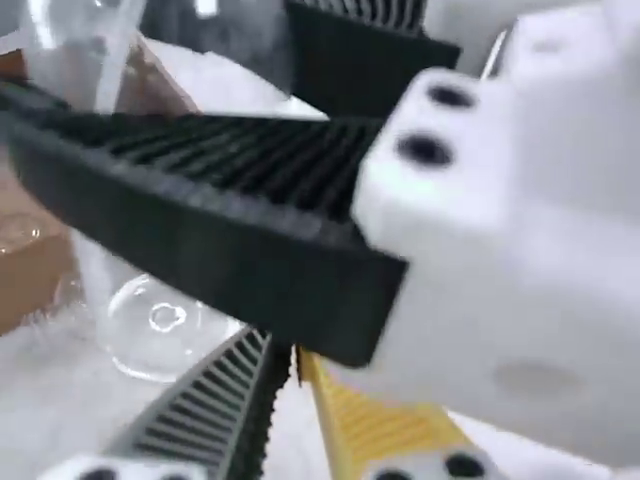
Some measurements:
In this picture, how far from the camera is point column 310, row 410?
Roughly 0.210 meters
Can you tell if point column 232, row 437 is more than 0.05 meters away from the camera?
Yep
dist point column 232, row 437 to point column 16, row 154?
Roughly 0.058 meters
Estimate the distance between the camera and point column 12, row 398.
Roughly 0.210 meters
Would point column 261, row 353 be farther from the viewpoint than point column 16, row 154?
Yep
Is point column 38, row 323 nearer the camera than point column 42, row 156 is?
Nope
